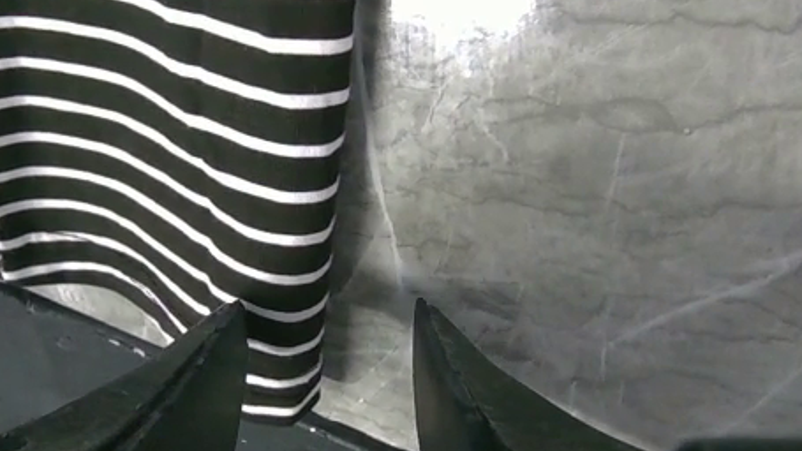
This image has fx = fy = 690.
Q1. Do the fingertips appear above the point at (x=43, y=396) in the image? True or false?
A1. true

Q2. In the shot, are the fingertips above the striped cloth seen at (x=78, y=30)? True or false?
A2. false

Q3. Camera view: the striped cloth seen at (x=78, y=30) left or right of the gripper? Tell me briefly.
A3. left

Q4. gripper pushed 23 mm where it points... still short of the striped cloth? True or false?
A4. true

